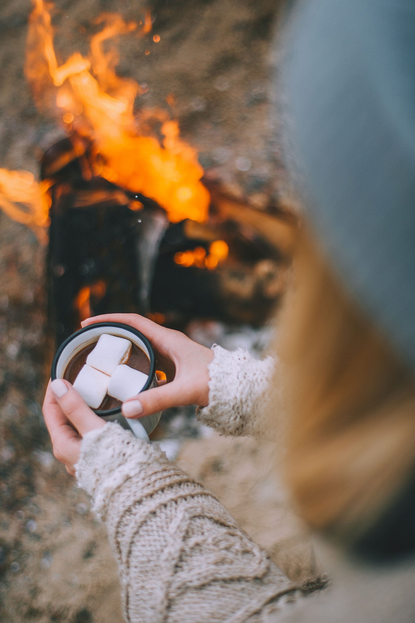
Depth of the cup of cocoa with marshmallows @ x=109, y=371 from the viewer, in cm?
approximately 35.4 cm
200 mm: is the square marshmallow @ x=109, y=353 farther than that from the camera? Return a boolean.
true
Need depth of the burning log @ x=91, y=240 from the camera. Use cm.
approximately 57.5 cm
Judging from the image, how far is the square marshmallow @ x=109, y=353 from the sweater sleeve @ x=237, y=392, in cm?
approximately 12.4 cm
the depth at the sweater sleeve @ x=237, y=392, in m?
approximately 0.378 m
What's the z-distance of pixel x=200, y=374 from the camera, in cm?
approximately 38.3 cm
